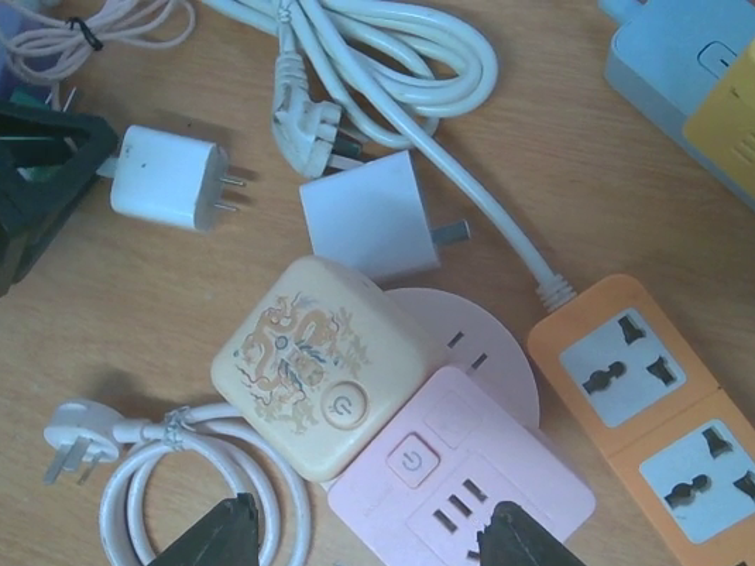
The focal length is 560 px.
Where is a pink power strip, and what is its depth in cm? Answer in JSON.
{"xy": [419, 494], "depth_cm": 16.4}
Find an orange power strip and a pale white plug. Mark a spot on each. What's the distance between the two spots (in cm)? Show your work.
Orange power strip: at (727, 507), depth ≈ 19.5 cm
Pale white plug: at (168, 175), depth ≈ 25.5 cm
Offset in the image plane ≈ 25.8 cm
Depth offset = 25.5 − 19.5 = 6.0 cm
Total distance = √(offset in the image plane² + depth offset²) = √(25.8² + 6.0²) = 26.5 cm
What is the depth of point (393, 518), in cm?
16.6
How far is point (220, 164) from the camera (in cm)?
27.0
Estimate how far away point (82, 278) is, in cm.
29.8
